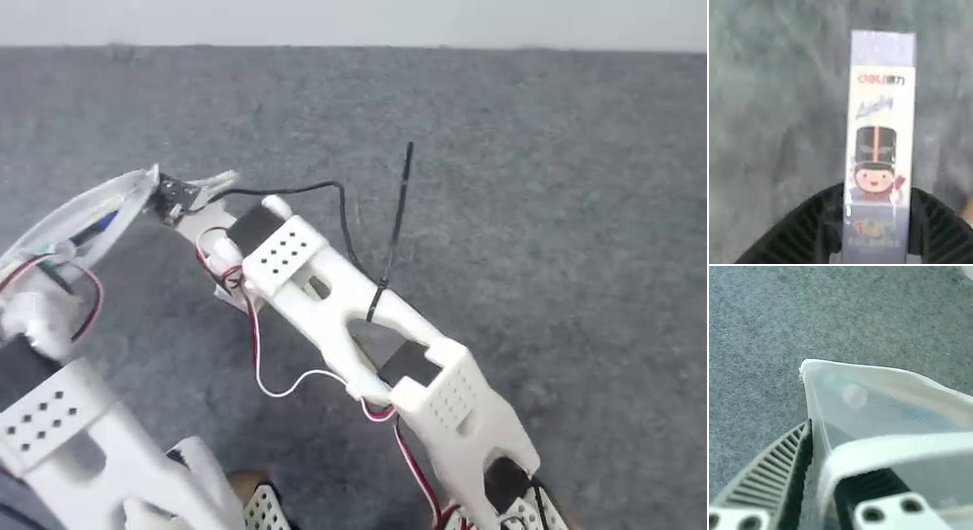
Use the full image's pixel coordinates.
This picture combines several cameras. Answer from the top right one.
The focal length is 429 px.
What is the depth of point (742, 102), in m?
0.161
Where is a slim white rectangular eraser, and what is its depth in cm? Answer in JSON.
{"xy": [882, 104], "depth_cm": 11.8}
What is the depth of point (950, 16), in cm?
15.9
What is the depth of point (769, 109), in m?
0.161
